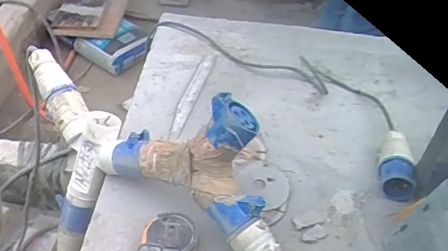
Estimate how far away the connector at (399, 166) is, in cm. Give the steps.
Endpoints: (397, 131), (396, 201)
Actual size ≈ 9.9 cm
Apparent size = √((397 − 396)² + (201 − 131)²) = 70 px
Focal length ≈ 460 px
Distance = focal length × actual size / apparent size = 460 × 9.9 / 70 = 65.1 cm
